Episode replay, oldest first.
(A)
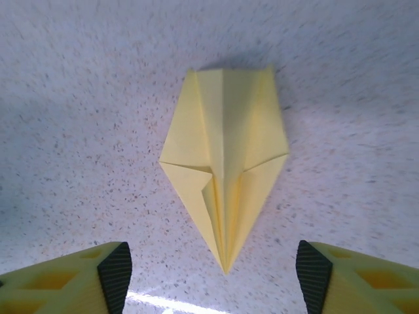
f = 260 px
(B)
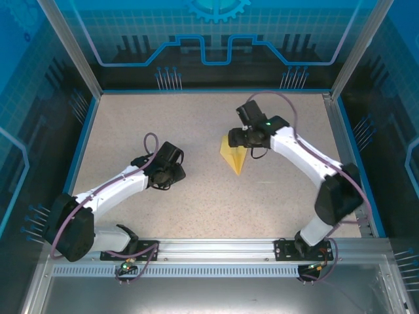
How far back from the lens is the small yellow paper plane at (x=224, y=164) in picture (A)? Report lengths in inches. Its depth is about 8.8 inches.
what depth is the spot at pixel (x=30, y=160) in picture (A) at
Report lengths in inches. 11.6 inches, roughly.
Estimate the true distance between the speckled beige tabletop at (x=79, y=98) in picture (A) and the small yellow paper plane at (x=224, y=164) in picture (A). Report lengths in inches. That's roughly 7.4 inches.
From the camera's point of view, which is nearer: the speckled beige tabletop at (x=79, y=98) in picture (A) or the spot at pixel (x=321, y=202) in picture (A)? Going with the spot at pixel (x=321, y=202) in picture (A).
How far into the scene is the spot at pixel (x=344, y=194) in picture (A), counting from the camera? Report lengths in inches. Its depth is about 9.3 inches.
